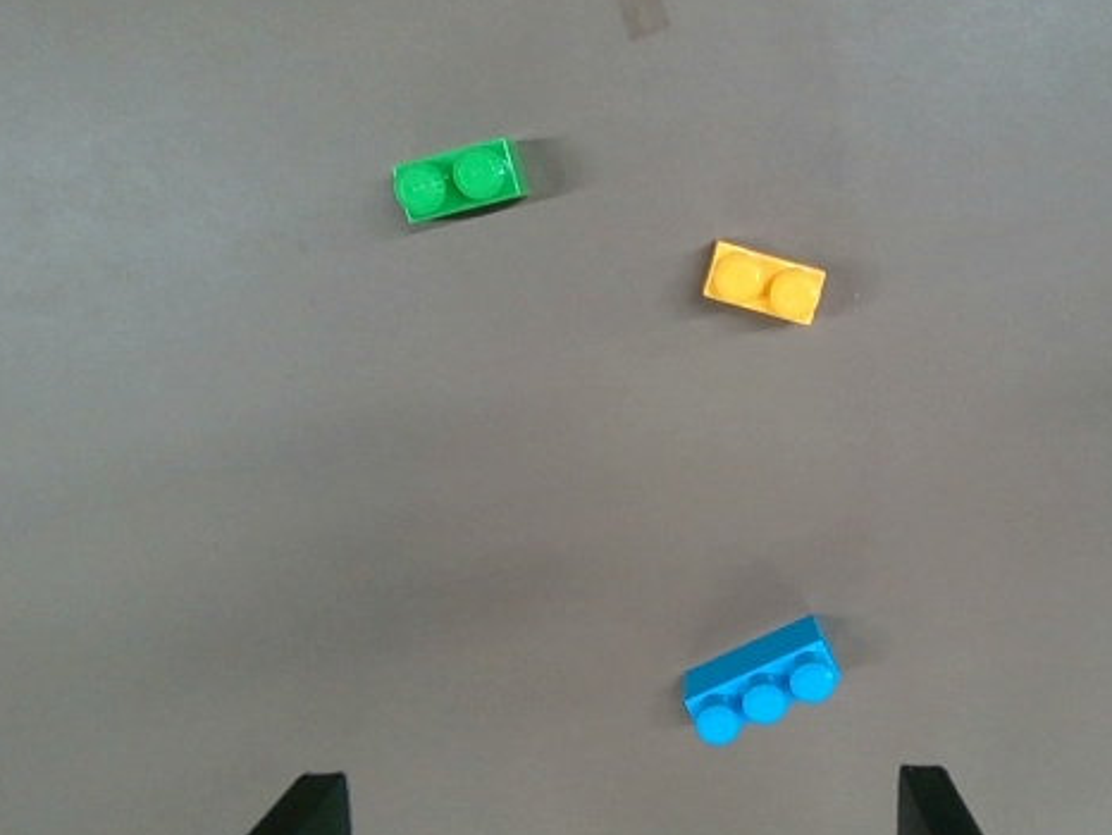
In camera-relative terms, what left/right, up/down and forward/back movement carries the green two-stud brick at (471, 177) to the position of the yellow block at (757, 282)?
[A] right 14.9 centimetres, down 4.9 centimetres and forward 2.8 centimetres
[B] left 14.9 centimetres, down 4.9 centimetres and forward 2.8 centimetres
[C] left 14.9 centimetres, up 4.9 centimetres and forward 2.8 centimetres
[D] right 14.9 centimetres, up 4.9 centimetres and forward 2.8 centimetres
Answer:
[A]
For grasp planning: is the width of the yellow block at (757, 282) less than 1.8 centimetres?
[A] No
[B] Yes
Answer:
[A]
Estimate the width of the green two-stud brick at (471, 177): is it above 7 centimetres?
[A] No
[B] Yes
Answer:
[A]
